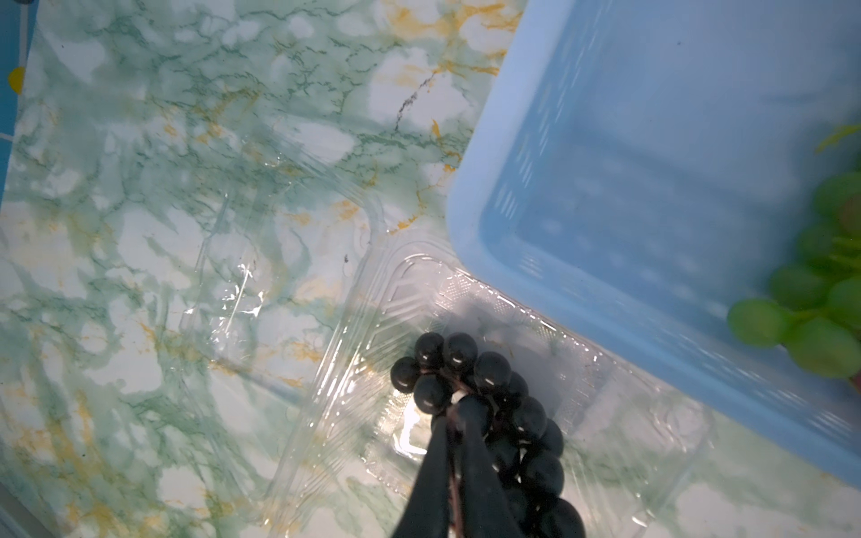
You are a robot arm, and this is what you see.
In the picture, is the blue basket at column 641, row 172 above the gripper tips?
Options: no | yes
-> yes
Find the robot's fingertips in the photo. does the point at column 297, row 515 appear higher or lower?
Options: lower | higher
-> lower
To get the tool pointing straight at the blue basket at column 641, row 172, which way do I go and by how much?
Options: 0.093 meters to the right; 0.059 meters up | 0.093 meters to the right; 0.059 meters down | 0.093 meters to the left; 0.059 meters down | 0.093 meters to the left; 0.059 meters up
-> 0.093 meters to the right; 0.059 meters up
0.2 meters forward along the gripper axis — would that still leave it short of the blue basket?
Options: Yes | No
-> No
